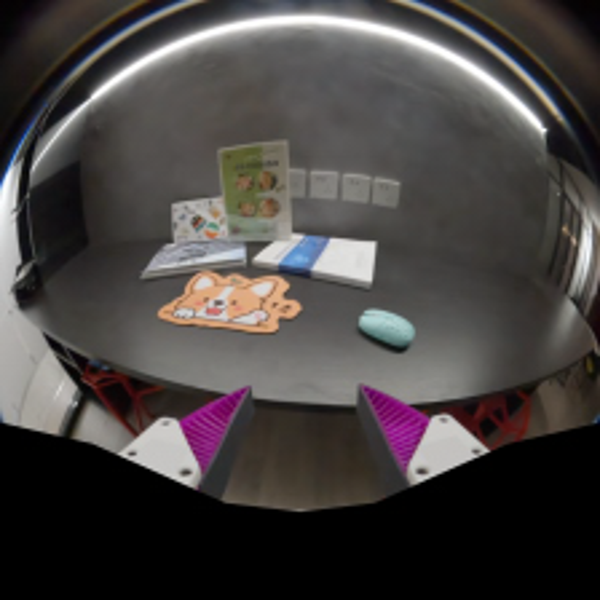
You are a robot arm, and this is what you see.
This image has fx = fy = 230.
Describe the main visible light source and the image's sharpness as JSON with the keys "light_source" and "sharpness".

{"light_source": "curved white strip light along the top", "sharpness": "slightly soft"}

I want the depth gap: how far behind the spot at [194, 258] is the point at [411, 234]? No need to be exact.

13 cm.

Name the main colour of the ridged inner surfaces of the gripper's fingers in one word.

Purple

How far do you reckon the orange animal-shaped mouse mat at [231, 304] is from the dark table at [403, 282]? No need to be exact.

42 cm.

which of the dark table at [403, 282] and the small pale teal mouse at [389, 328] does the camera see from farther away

The dark table.

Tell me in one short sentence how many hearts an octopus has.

An octopus has three hearts.

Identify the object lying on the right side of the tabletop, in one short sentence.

It is a rounded, pale teal computer mouse.

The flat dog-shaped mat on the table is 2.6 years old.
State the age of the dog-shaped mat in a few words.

2.6 years old

